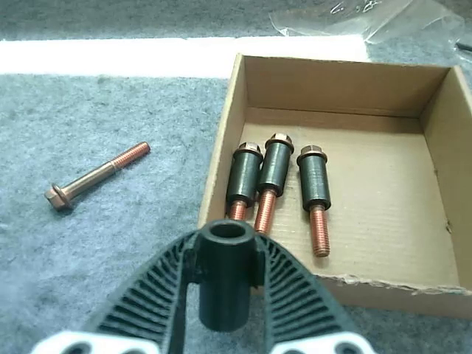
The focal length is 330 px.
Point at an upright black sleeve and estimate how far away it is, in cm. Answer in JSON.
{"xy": [223, 280], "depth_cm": 11.4}
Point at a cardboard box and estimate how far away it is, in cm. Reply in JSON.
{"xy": [220, 147], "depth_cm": 18.6}
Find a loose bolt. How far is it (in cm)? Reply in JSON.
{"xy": [96, 178], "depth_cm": 22.9}
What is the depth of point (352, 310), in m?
0.182
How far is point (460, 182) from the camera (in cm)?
20.4
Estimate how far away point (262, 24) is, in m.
0.347
